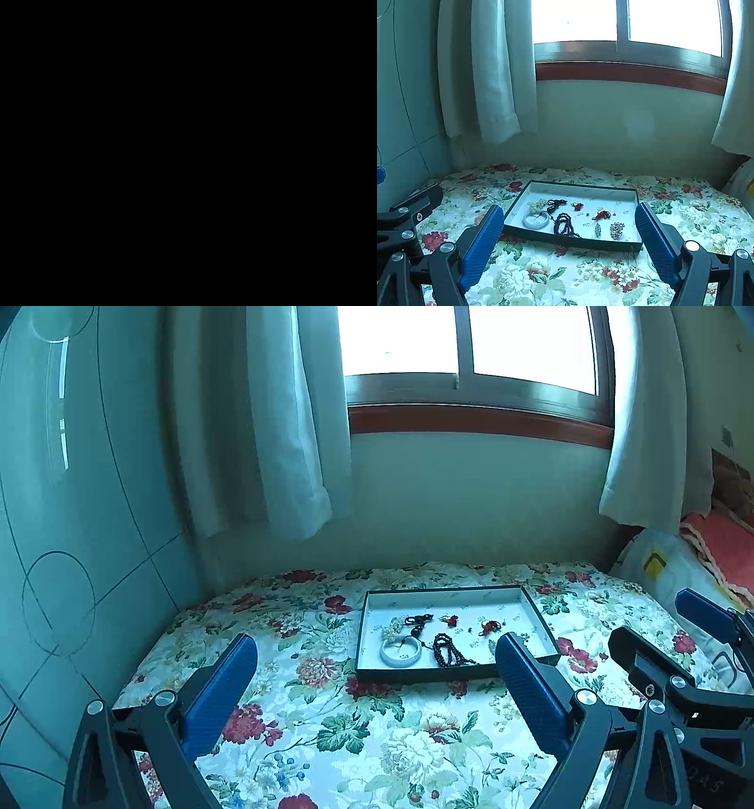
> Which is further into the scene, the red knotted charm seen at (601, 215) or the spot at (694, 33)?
the spot at (694, 33)
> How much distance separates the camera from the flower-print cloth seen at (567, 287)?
around 31.0 cm
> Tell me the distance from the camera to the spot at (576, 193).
around 59.0 cm
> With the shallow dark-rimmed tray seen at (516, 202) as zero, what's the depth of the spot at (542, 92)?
around 23.6 cm
